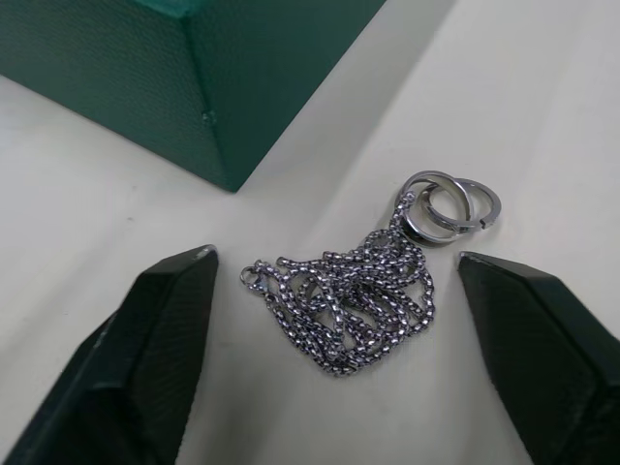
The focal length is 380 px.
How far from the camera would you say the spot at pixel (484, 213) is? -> roughly 11.0 centimeters
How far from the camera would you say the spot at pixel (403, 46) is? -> roughly 14.6 centimeters
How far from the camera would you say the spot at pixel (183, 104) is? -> roughly 8.1 centimeters
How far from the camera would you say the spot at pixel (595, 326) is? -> roughly 6.4 centimeters
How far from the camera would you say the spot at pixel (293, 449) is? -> roughly 8.2 centimeters
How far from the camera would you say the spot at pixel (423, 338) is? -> roughly 9.4 centimeters
